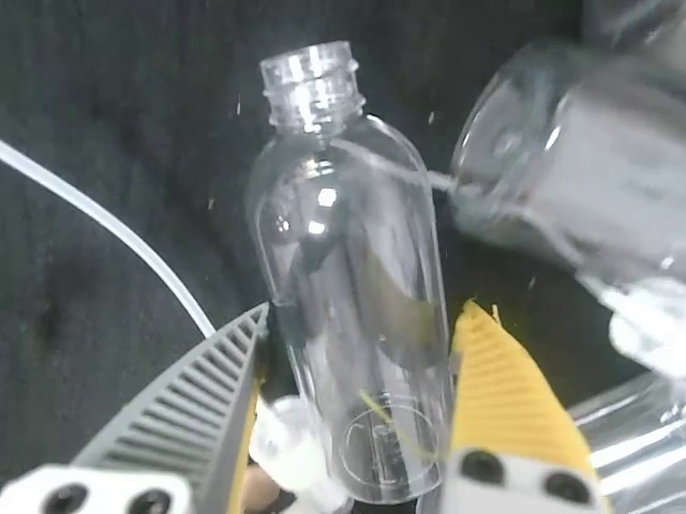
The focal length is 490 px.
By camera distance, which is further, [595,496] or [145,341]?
[145,341]

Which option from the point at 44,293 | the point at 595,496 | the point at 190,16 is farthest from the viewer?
the point at 44,293

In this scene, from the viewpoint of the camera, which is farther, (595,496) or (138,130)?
(138,130)

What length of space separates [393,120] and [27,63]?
94mm

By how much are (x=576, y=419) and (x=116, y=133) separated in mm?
171

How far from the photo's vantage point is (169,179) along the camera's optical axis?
5.31 inches

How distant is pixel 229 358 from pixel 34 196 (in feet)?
0.25

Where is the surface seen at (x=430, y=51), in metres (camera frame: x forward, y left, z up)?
(0.124, -0.025, 0.050)

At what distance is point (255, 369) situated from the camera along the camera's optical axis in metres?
0.11

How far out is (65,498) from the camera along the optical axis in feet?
0.23

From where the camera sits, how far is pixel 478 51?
0.12 metres

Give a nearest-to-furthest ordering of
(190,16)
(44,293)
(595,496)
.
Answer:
(595,496), (190,16), (44,293)

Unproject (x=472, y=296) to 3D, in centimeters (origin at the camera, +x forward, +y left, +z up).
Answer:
(15.3, -4.4, -1.4)

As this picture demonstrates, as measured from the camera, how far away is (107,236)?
0.463 ft

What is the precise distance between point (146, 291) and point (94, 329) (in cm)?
2.2

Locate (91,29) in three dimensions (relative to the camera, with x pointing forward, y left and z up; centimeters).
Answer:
(11.9, 5.8, 5.4)

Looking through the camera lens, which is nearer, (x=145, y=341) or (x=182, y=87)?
(x=182, y=87)

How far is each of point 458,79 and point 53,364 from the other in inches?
5.92

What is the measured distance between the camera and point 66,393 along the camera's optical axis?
16.3cm

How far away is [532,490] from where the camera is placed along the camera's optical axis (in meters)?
0.07

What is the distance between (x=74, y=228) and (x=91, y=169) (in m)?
0.02

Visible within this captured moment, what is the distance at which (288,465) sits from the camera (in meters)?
0.17

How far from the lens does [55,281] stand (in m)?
0.15
